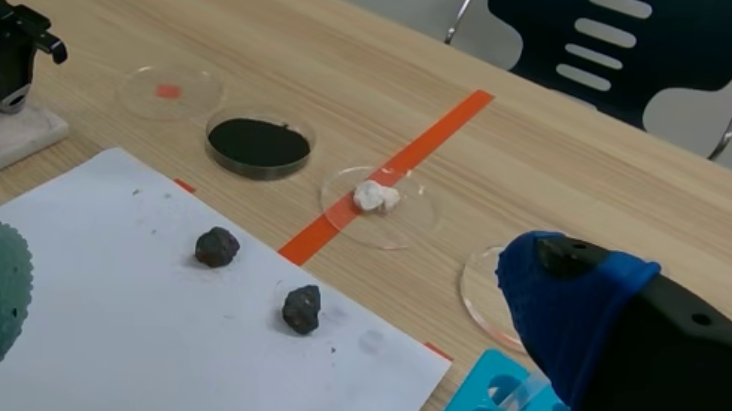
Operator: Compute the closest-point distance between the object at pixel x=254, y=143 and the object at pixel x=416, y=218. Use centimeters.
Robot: 2.6
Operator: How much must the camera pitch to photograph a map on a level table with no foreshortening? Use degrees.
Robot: 50
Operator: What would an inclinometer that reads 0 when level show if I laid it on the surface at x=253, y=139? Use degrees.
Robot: 3
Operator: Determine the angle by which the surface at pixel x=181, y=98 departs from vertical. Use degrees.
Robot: 89
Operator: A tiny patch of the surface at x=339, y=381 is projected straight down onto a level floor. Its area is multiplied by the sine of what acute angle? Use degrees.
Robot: 89
